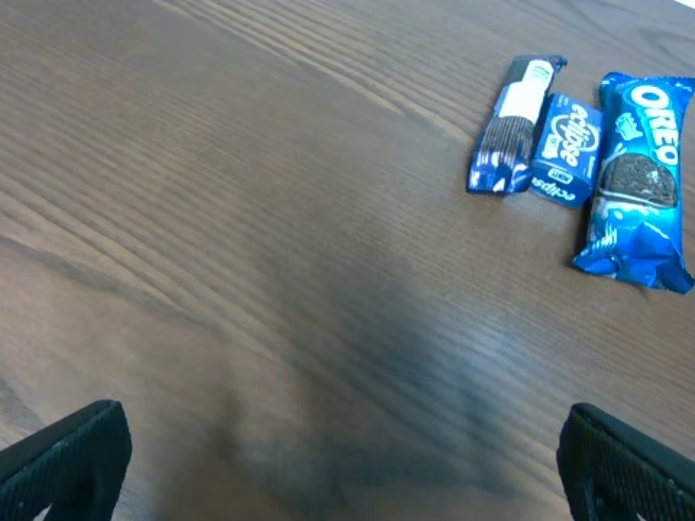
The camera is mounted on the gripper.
**In a left-right mirrored copy of the photo, which side of the bar packet located at 500,171 is the Oreo packet located at 632,252 on, right or left?**
Left

**Sweeping your gaze down the frame from its upper edge, which would you notice first, the Oreo packet located at 632,252 or the blue Eclipse gum pack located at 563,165?**
The blue Eclipse gum pack

**If you rotated this photo by 180 degrees, would the Oreo packet located at 632,252 be the lower of the two, compared with the bar packet located at 500,171?**
No

**Which side of the Oreo packet located at 632,252 needs a block so the bar packet located at 500,171 can't slide sideways into it, right or left, from the camera's view?**
Left

**Which way should the gripper move sideways to back away from the blue Eclipse gum pack, right or left, from the camera's view?**
Left

**Scanning the photo from its right edge to its left, does the centre come after or before the blue Eclipse gum pack?**
After

